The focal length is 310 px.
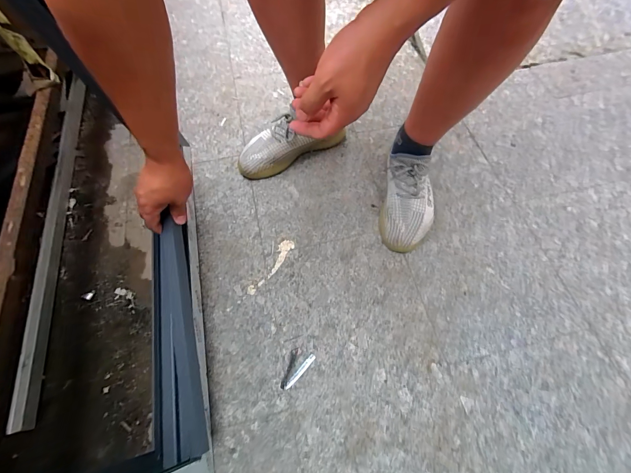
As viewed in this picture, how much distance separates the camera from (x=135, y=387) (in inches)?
22.30

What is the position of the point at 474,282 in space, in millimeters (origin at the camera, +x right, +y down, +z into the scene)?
(331, 95, 649)

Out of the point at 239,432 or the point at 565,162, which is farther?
the point at 565,162

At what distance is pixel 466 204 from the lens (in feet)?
2.406

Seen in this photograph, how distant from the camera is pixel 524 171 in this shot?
76.8 centimetres

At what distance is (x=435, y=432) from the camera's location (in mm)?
537

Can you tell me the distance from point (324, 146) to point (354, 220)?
0.744ft

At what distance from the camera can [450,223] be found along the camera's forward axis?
0.715 metres

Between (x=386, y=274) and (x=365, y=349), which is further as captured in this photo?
(x=386, y=274)

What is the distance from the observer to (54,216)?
69.5 cm

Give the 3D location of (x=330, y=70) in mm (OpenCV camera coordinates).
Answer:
(16, -173, 326)

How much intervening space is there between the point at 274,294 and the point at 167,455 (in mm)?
310

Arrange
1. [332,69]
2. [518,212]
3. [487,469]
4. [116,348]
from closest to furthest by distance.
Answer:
[332,69], [487,469], [116,348], [518,212]

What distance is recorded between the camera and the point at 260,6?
1.672 feet

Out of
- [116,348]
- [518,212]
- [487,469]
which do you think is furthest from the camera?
[518,212]

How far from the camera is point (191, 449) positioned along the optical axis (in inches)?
18.89

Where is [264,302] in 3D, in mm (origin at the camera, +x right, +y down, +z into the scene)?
(-102, 134, 633)

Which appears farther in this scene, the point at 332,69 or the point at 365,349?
the point at 365,349

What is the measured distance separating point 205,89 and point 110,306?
64.5cm

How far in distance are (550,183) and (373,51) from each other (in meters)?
0.676

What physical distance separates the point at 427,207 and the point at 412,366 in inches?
12.66

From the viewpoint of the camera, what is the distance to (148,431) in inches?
21.27

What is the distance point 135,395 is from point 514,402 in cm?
67.5
